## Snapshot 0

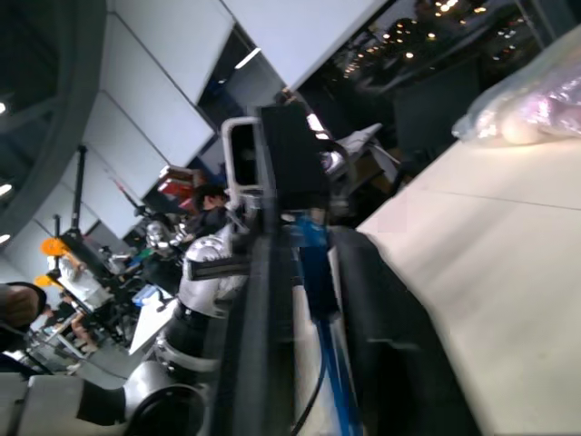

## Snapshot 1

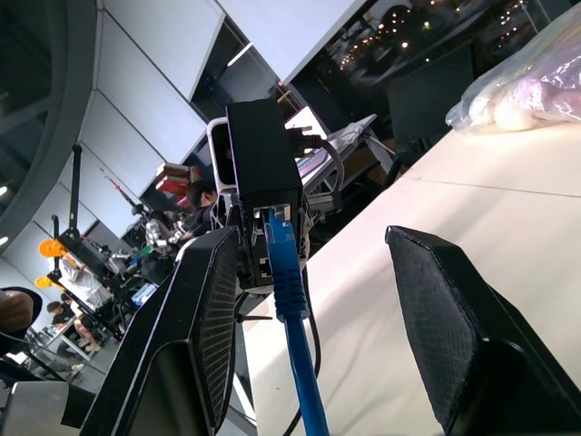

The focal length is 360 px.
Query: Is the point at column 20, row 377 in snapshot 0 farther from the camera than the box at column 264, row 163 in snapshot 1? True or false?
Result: True
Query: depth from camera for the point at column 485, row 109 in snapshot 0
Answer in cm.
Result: 59.0
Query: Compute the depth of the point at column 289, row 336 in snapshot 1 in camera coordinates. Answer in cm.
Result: 10.7
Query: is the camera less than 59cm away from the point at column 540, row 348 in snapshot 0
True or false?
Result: True
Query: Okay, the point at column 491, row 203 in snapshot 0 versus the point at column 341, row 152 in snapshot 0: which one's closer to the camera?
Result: point at column 341, row 152 in snapshot 0
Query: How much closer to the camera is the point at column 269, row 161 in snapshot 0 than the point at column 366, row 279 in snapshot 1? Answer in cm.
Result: 35.4
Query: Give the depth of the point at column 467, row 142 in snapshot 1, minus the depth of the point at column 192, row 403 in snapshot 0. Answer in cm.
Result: 30.3
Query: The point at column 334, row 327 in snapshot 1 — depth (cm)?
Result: 44.6
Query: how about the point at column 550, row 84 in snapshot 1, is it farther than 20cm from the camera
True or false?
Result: True
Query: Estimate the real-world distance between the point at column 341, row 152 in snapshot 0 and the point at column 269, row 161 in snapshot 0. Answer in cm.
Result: 11.1
